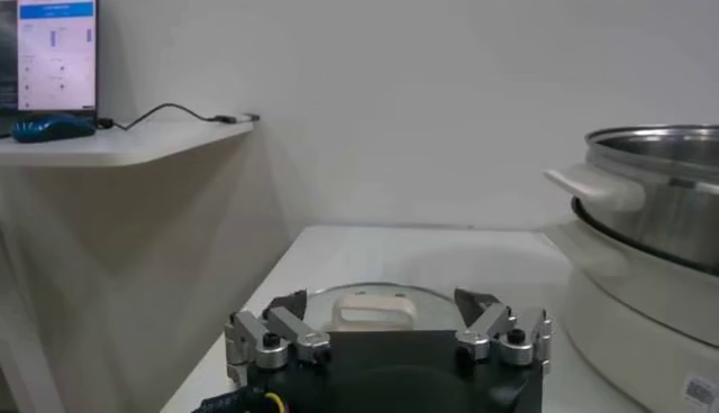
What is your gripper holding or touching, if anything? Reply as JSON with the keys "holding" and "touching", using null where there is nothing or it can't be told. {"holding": null, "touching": null}
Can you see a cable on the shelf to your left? Yes, a black one.
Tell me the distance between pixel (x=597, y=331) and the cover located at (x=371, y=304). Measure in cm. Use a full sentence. The straight-line distance between pixel (x=597, y=331) and the cover located at (x=371, y=304) is 21.6 centimetres.
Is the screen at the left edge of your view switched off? No, it's lit up.
